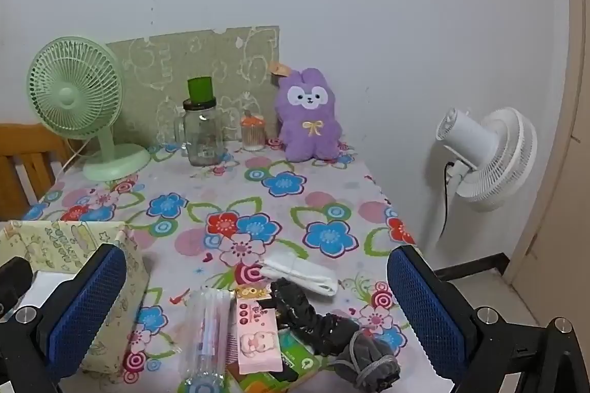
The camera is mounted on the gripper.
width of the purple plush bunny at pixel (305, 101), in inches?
4.7 in.
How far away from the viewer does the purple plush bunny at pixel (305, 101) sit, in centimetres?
66.6 cm.
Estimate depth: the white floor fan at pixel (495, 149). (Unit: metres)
0.610 m.
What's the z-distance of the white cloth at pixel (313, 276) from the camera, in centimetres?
31.9 cm.
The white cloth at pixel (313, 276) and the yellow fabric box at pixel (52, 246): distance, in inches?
13.0 in.
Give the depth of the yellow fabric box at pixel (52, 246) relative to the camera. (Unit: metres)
0.341 m.
